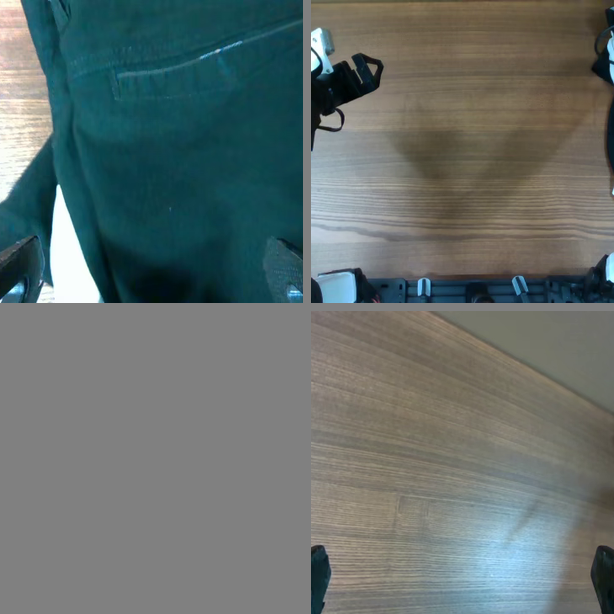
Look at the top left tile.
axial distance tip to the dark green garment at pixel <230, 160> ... 8.5 centimetres
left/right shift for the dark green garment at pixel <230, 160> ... 4.5 centimetres to the right
